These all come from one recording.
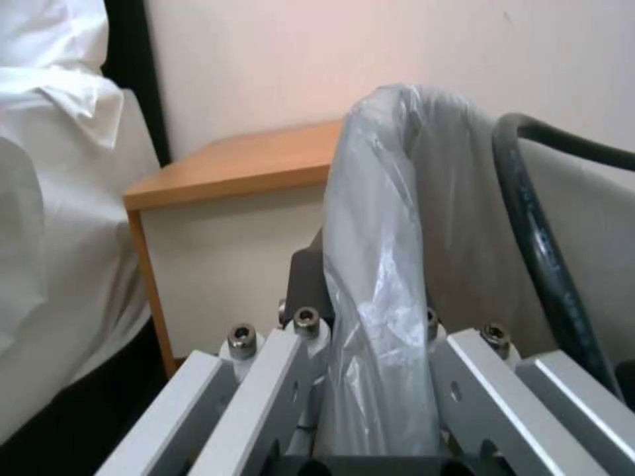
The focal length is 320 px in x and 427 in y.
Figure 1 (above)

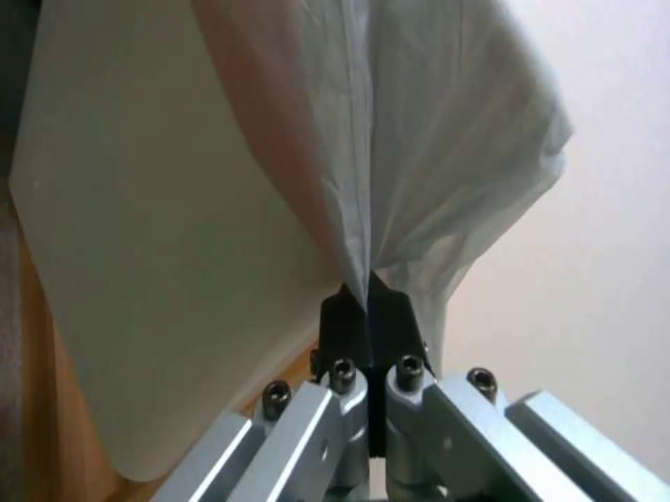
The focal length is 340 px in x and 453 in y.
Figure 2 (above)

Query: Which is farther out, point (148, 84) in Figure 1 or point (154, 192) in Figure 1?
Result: Point (148, 84) in Figure 1 sits farther back.
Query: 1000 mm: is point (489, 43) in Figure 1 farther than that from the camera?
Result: nope
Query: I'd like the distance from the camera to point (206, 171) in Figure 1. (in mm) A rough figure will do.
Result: 359 mm or so.
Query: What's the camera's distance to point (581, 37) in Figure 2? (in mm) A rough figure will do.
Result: Around 698 mm.
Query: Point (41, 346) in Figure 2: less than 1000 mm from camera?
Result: yep
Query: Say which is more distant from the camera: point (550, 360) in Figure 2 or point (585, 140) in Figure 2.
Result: That would be point (585, 140) in Figure 2.
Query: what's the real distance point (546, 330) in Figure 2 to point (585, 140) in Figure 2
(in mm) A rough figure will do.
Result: Roughly 294 mm in a straight line.
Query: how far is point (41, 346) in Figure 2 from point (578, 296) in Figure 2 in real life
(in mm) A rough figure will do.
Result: ~823 mm
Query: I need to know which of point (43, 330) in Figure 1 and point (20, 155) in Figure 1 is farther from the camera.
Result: The more distant is point (43, 330) in Figure 1.
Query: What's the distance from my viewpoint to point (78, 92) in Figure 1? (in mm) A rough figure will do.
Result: Maybe 383 mm.
